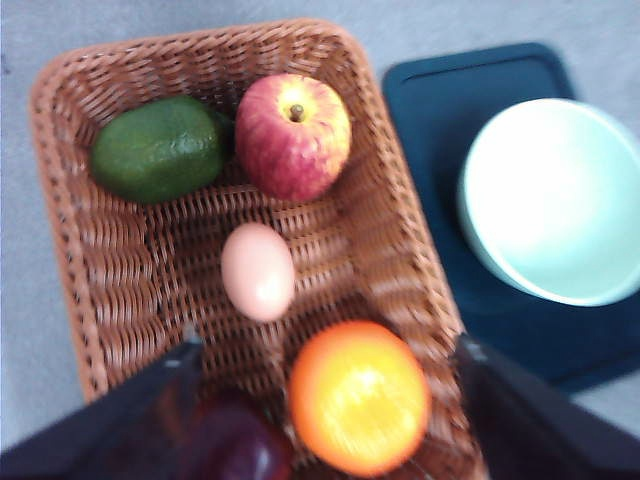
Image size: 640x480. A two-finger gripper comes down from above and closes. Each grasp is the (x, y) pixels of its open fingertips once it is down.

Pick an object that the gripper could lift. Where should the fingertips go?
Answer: [[205, 277], [308, 275]]

